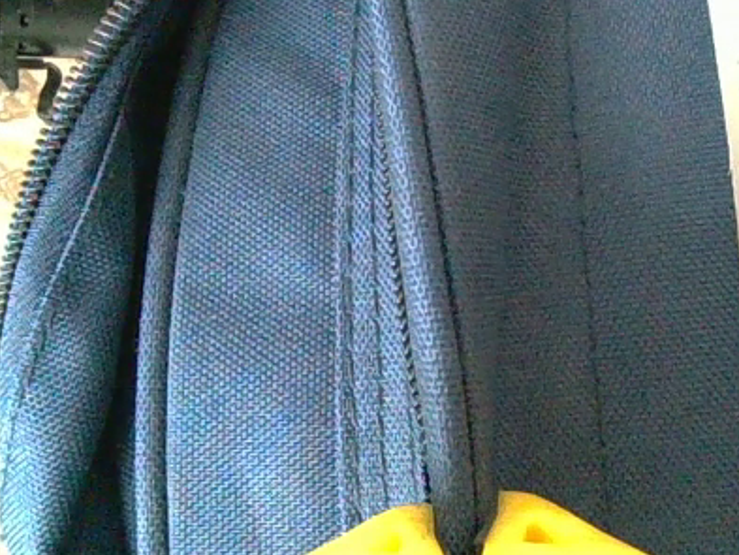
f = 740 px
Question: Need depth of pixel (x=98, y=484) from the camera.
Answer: In this image, the depth of pixel (x=98, y=484) is roughly 132 mm.

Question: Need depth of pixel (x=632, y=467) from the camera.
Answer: In this image, the depth of pixel (x=632, y=467) is roughly 110 mm.

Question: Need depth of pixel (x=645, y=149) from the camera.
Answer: In this image, the depth of pixel (x=645, y=149) is roughly 109 mm.

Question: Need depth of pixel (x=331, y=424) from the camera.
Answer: In this image, the depth of pixel (x=331, y=424) is roughly 108 mm.

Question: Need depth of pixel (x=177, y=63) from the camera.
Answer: In this image, the depth of pixel (x=177, y=63) is roughly 137 mm.

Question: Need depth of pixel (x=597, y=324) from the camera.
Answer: In this image, the depth of pixel (x=597, y=324) is roughly 111 mm.

